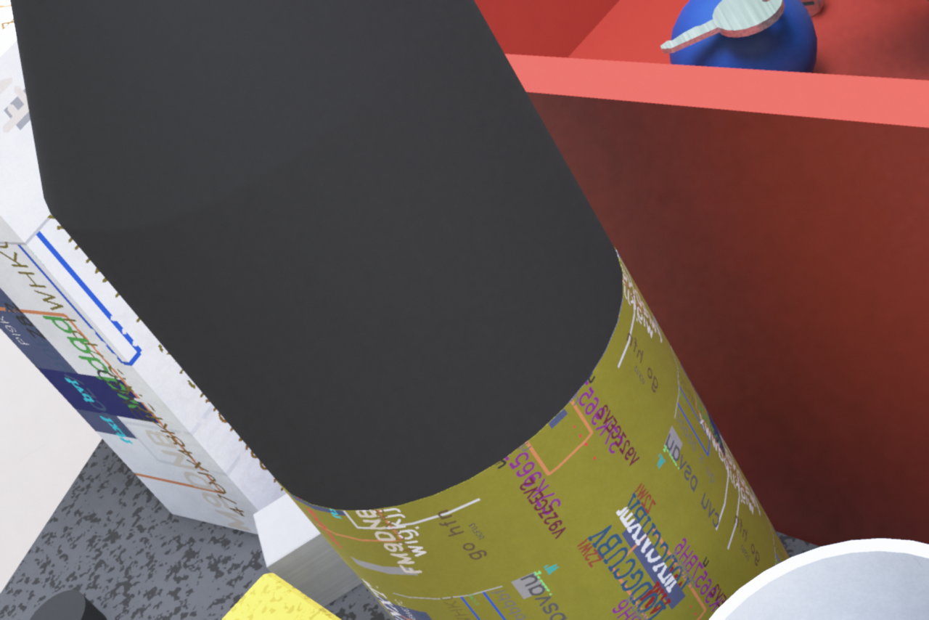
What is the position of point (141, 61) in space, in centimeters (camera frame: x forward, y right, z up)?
(24.3, -5.2, 4.0)

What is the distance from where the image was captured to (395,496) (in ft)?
0.95

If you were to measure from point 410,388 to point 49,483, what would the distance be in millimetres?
728

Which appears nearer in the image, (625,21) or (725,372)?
(725,372)

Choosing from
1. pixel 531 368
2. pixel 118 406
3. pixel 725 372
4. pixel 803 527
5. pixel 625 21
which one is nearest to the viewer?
pixel 531 368

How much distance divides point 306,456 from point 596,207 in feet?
0.39

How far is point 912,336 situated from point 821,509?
0.341ft

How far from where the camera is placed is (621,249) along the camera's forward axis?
380mm

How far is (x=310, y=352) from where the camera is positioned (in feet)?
0.88

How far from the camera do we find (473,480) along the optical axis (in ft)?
0.94

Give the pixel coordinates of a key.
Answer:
(731, 22)

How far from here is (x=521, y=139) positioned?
27.7 centimetres

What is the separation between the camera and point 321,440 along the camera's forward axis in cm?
28.3

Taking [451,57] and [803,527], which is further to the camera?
[803,527]

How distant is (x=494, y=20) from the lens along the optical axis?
26.52 inches

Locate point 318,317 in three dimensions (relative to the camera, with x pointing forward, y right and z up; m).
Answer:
(0.262, -0.025, -0.001)

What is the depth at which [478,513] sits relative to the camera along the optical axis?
0.962ft

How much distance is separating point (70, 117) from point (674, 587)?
0.524ft
